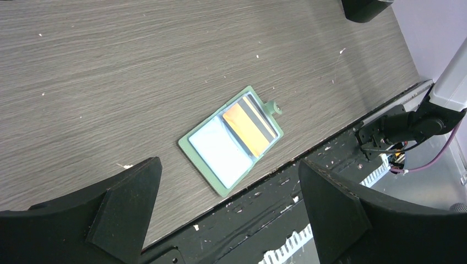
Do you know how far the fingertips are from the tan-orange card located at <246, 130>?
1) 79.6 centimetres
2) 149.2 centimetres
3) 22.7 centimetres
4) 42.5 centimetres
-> 3) 22.7 centimetres
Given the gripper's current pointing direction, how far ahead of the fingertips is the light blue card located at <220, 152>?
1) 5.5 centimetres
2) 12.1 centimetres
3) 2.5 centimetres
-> 2) 12.1 centimetres
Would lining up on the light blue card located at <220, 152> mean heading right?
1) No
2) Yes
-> 1) No
